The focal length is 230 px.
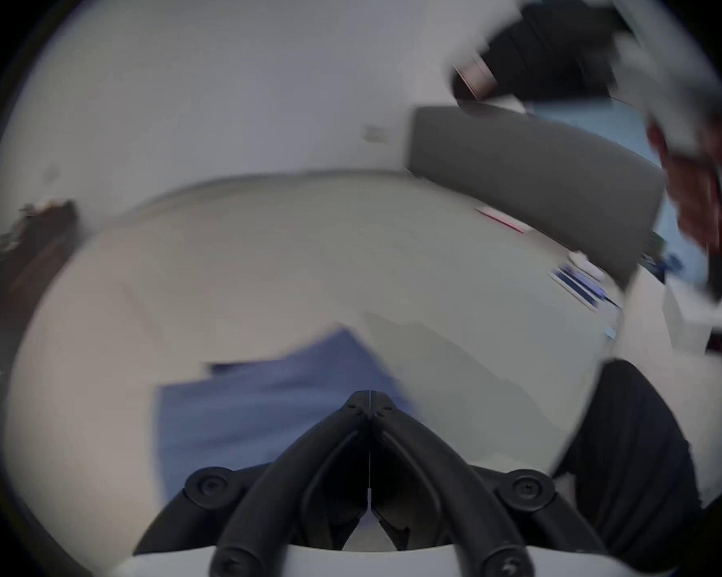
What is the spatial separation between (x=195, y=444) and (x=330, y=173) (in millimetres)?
1265

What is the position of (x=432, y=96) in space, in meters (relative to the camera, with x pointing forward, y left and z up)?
(1.101, -0.447, 1.265)

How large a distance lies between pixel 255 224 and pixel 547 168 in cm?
109.1

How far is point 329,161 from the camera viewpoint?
1.278 metres

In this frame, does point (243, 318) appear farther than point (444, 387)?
Yes

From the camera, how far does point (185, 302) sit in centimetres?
30.5

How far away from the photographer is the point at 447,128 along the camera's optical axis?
1.047 meters

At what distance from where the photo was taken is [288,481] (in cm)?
4.6

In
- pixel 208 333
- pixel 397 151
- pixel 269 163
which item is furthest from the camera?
pixel 397 151

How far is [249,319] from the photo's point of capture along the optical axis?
0.295 m

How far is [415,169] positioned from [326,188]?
2.758 feet

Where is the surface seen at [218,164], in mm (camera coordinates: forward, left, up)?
(985, 786, 678)

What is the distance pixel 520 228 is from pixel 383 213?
56.4 centimetres

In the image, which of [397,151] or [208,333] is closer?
[208,333]

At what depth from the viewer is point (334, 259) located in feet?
1.414

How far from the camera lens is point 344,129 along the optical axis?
1.190 m

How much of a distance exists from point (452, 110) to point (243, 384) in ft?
4.856

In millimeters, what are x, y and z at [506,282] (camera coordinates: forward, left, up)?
(425, -311, 15)

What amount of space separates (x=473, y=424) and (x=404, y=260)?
0.326 m

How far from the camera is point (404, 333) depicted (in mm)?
298

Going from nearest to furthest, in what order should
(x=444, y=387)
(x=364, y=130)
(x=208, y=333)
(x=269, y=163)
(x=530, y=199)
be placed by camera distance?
(x=444, y=387), (x=208, y=333), (x=530, y=199), (x=269, y=163), (x=364, y=130)

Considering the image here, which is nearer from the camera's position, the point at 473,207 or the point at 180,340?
the point at 180,340

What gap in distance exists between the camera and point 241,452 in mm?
148
